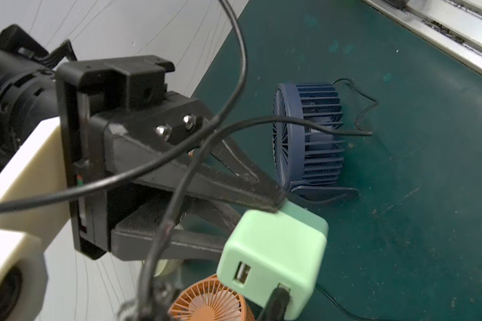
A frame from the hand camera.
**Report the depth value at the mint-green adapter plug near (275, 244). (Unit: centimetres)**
I'd say 11.8 cm.

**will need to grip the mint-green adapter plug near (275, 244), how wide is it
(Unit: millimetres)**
I'd say 37 mm.

